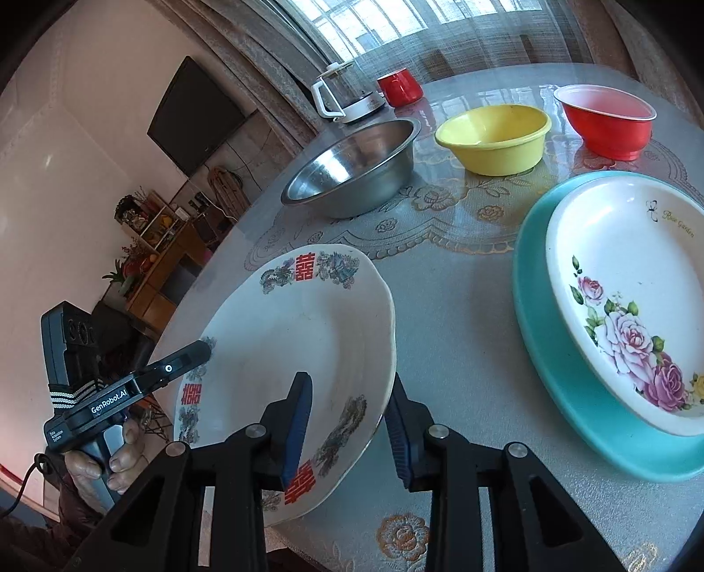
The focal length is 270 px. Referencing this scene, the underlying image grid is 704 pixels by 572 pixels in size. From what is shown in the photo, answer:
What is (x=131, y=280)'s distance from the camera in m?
2.098

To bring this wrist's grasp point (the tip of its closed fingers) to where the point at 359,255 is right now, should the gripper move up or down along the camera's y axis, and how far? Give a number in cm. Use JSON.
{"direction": "up", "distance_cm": 6.8}

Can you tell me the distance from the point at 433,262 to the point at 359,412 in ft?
0.386

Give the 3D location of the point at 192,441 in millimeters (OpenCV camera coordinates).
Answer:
(-115, 101, 162)

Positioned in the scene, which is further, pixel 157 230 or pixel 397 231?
pixel 157 230

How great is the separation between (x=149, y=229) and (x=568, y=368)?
127.47 inches

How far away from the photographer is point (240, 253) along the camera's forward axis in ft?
1.358

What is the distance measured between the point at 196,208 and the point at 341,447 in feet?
8.806

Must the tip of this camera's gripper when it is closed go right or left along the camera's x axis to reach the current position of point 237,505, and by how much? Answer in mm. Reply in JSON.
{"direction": "left", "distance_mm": 26}

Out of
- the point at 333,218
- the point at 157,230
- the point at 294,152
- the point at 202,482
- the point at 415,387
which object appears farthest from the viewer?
the point at 157,230

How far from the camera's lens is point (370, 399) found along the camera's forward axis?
10.6cm

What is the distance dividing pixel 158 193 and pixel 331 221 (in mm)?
2964

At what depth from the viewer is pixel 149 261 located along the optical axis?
7.304ft

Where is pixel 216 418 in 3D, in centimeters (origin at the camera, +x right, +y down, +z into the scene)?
(-10.2, 8.7, 18.3)

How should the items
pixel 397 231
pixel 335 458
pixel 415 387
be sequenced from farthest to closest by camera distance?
pixel 397 231
pixel 415 387
pixel 335 458

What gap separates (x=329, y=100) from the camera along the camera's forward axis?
21.15 inches

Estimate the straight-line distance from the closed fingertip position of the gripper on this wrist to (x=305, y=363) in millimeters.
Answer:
56

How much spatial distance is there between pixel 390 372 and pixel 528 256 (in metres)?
0.102

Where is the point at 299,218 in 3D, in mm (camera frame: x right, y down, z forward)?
(-64, -125, 358)

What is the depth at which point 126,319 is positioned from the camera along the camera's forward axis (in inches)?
80.42

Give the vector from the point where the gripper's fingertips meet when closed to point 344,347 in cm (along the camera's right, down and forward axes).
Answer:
(-0.2, -1.2, 3.4)

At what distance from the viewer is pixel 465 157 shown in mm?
189

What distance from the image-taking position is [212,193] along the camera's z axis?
1873 mm

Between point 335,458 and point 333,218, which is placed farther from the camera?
point 333,218

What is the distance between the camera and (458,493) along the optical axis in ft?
0.166

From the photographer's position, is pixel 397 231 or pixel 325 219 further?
pixel 325 219

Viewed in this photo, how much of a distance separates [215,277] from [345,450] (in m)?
0.409
